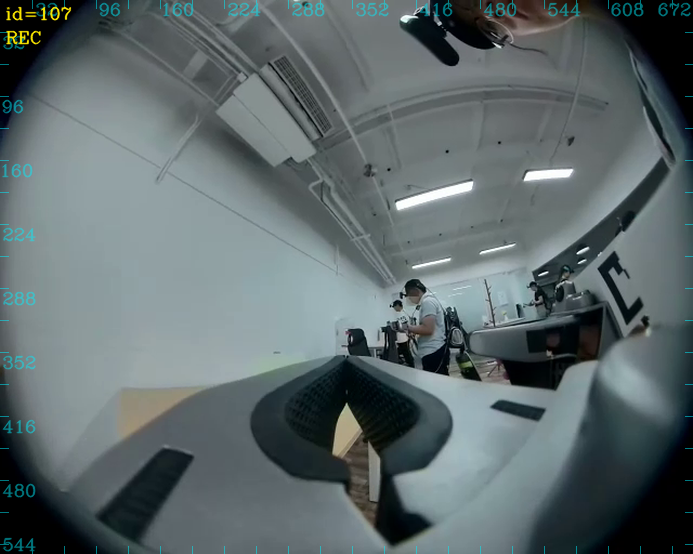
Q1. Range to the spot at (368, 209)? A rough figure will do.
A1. 13 feet.

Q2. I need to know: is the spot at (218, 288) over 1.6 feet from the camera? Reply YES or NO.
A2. YES.

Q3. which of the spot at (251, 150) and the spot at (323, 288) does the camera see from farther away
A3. The spot at (323, 288).

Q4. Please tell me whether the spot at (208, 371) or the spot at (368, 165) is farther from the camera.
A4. The spot at (368, 165).

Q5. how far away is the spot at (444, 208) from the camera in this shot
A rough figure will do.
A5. 13 feet.

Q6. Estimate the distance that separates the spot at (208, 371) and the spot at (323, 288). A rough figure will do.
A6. 6 feet.

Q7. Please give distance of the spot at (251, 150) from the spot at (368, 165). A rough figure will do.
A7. 5 feet.

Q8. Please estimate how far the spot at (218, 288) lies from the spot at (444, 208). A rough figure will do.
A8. 16 feet.

